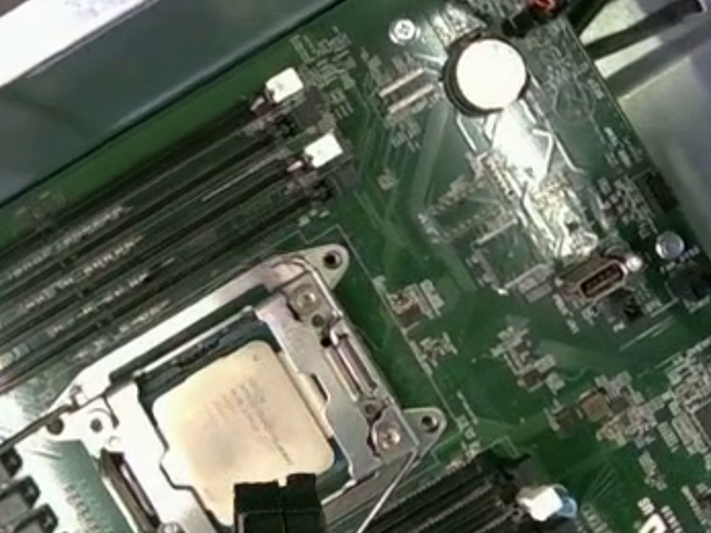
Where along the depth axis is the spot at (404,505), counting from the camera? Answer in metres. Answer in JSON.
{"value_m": 0.247}
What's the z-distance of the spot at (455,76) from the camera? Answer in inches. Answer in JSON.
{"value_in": 9.3}
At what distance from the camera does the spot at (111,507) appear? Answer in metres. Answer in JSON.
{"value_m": 0.235}
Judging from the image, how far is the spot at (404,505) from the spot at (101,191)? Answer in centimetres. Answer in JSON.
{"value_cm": 12.7}
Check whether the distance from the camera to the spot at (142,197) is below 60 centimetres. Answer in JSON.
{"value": true}
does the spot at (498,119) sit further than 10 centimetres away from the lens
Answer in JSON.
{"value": true}
